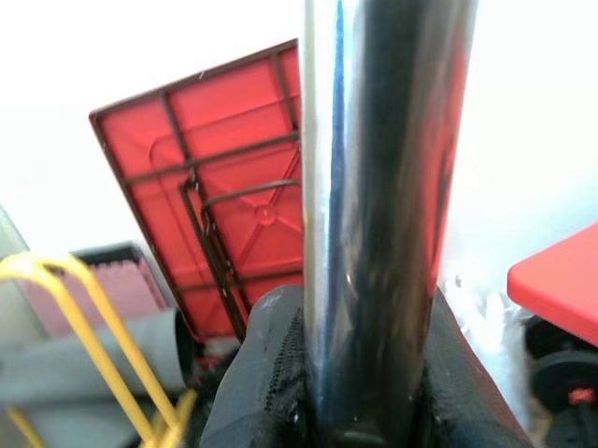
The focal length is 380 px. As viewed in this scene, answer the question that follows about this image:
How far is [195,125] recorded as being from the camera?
3.518 ft

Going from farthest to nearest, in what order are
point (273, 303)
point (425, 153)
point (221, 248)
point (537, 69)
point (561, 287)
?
point (221, 248)
point (537, 69)
point (561, 287)
point (273, 303)
point (425, 153)

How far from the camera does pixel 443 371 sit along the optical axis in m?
0.062

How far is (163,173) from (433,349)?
1.181 m

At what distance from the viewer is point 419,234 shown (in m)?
0.055

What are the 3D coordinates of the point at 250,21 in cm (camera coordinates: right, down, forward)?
(-12.1, -49.5, 94.5)

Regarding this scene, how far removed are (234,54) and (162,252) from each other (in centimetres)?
68.5

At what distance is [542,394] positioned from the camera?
0.941m

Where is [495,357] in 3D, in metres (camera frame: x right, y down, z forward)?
(0.504, 0.356, 0.964)

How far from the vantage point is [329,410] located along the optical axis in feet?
0.202

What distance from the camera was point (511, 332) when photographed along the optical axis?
3.325 ft

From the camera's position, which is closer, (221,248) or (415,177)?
(415,177)

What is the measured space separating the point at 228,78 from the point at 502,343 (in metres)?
0.993

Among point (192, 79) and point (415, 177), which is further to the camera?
point (192, 79)

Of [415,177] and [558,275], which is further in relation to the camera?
[558,275]

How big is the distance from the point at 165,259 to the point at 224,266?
9.00 inches

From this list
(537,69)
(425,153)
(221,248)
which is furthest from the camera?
(221,248)

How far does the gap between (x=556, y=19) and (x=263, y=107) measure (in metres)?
0.733

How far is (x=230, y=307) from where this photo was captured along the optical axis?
4.045 ft

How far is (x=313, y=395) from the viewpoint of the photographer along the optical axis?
6.2 centimetres

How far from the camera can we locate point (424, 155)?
5.1 cm

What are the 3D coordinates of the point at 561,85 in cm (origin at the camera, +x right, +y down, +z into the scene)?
(65.1, -33.3, 93.6)

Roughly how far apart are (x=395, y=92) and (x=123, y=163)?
4.123 feet
